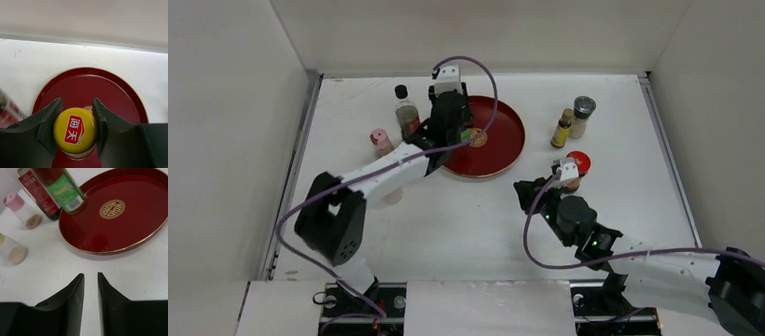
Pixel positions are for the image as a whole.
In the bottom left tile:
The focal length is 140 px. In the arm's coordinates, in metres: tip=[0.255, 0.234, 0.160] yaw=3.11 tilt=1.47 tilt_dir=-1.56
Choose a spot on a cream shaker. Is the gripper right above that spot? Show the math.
Cream shaker: at (1, 245)
Where the gripper would land: (122, 308)
Offset right in the image ~ -0.274 m
Offset up in the image ~ 0.162 m
Image right, in the arm's axes = (cos(yaw), sin(yaw)) = (cos(3.11), sin(3.11)) = (-1.000, 0.032)
Image up, in the arm's axes = (-sin(yaw), cos(yaw)) = (-0.032, -1.000)
Move = offset right * image right + offset up * image up = -0.274 * (-1.000, 0.032) + 0.162 * (-0.032, -1.000) = (0.269, -0.171) m
Target = tip + move = (0.255, 0.234) + (0.269, -0.171) = (0.524, 0.063) m
Length of the move = sqrt(0.269**2 + (-0.171)**2) = 0.319 m
Lined up (within 0.02 m)? 0.319 >= 0.02, so no
